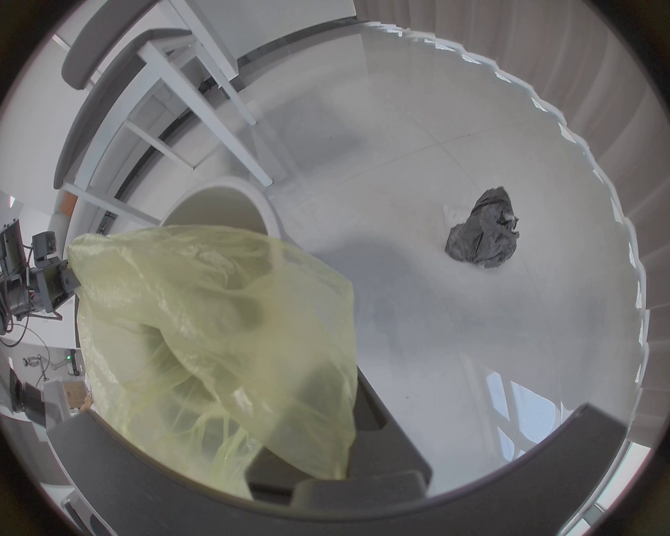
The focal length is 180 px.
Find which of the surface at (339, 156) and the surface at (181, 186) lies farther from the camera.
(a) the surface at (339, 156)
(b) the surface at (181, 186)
b
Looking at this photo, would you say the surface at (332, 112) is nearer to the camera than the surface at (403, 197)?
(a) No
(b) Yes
a
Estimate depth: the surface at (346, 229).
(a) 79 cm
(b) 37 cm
b
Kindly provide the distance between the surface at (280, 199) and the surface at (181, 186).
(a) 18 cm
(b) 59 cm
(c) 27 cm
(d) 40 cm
b
